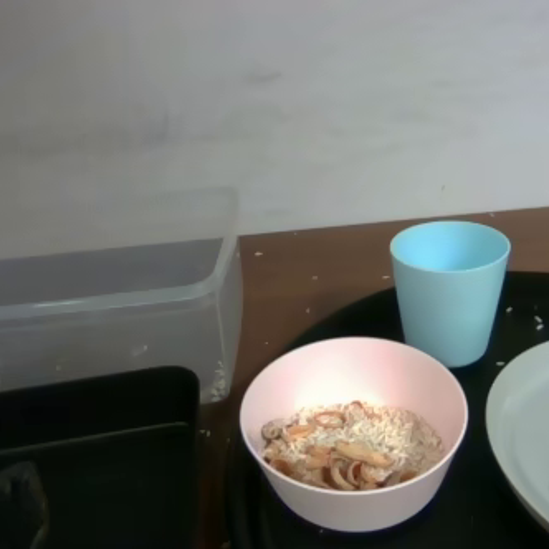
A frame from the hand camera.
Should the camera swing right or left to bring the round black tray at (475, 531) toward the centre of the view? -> right
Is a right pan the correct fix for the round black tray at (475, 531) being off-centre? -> yes
